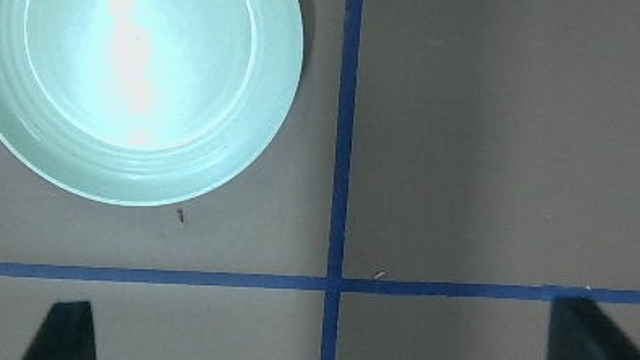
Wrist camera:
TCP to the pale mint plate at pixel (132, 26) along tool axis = 11.9 inches
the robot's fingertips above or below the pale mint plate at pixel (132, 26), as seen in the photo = below
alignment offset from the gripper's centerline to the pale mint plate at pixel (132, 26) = 3.8 inches left and 1.5 inches up
